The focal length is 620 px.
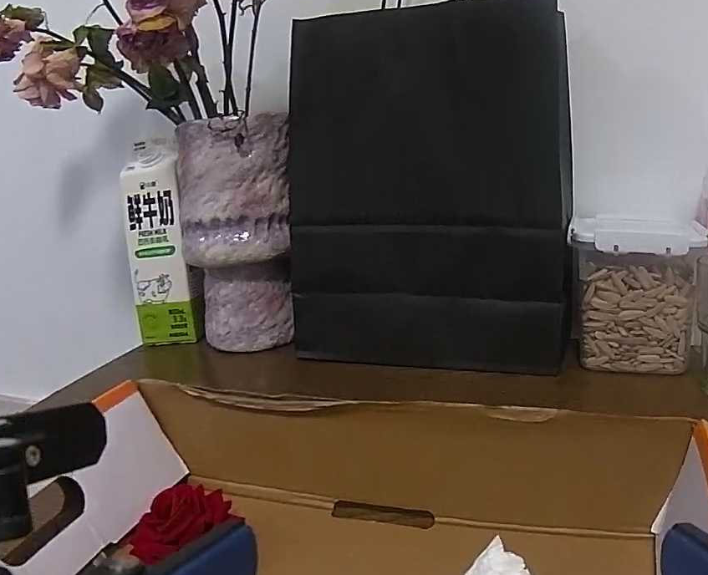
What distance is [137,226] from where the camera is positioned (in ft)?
2.213

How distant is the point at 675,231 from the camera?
0.475m

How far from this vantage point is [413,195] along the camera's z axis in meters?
0.534

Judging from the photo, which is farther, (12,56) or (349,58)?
(12,56)

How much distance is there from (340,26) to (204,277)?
29.5 centimetres

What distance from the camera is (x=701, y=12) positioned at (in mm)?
486

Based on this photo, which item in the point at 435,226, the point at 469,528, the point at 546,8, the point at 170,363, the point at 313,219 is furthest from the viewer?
the point at 170,363

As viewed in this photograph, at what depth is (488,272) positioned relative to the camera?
0.516 meters

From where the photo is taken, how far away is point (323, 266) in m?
0.582

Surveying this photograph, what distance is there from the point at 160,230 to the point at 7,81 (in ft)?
1.626

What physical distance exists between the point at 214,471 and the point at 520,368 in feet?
0.914

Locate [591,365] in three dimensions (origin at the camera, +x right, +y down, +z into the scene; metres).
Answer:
(0.204, 0.065, 0.507)

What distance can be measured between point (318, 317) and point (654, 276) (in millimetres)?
306

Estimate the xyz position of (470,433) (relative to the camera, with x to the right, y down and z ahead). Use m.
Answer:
(0.057, 0.072, 0.297)

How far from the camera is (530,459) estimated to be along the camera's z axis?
287 millimetres

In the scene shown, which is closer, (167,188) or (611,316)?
(611,316)

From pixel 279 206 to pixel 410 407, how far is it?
349 mm

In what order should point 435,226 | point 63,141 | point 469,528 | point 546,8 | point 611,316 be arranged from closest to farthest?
point 469,528 → point 546,8 → point 611,316 → point 435,226 → point 63,141

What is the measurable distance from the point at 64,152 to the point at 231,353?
17.78 inches

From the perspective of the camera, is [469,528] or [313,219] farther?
[313,219]

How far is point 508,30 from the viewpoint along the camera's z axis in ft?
1.533

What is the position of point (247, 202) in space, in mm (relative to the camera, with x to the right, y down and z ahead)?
(-105, -83, 597)

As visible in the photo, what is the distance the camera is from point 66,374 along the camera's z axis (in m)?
0.945
